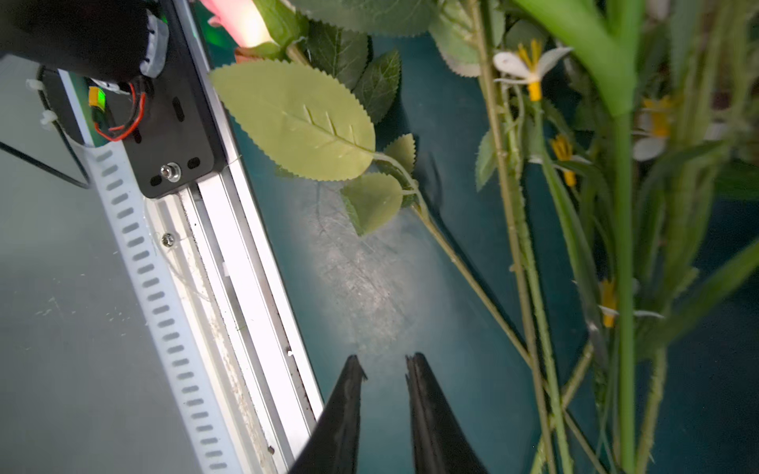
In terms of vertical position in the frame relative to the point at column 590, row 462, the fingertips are further up.
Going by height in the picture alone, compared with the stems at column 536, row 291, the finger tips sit lower.
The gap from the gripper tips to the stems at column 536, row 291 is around 11.2 cm.
